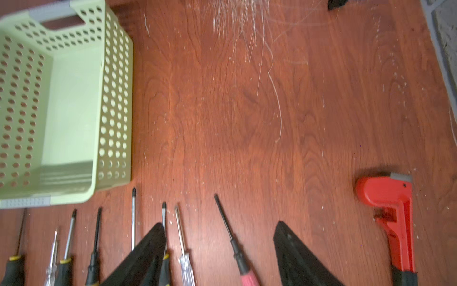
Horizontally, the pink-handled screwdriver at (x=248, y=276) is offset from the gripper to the right.
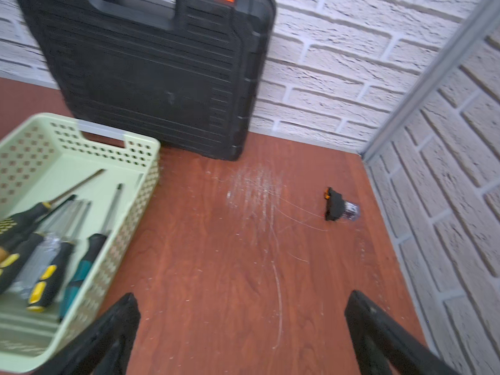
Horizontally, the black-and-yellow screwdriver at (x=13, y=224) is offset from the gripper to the left.
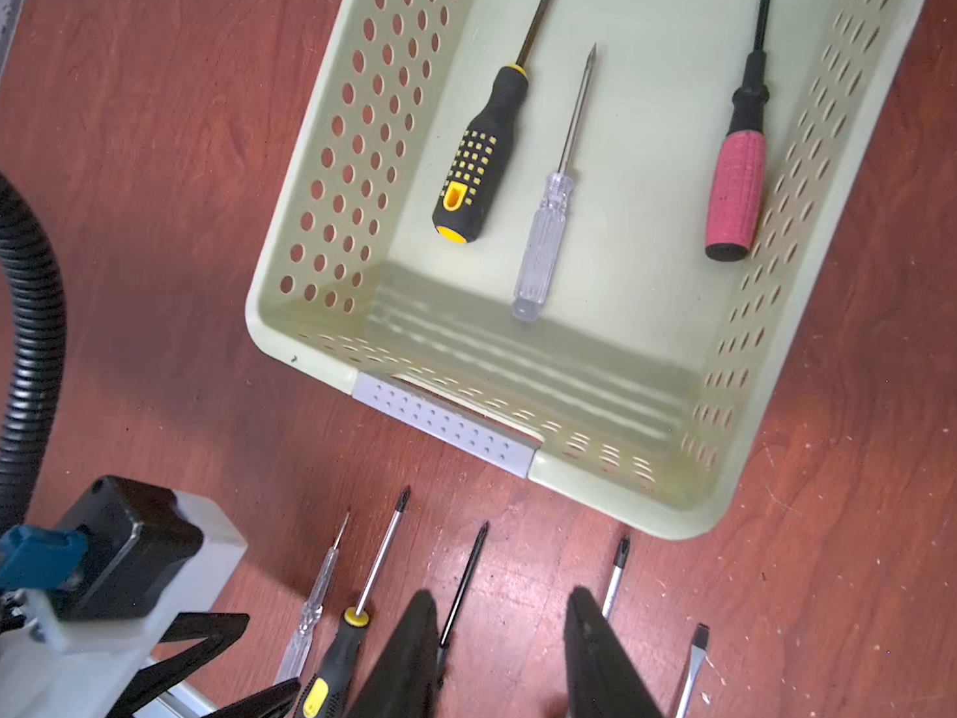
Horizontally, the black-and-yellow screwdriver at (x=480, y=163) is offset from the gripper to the left.
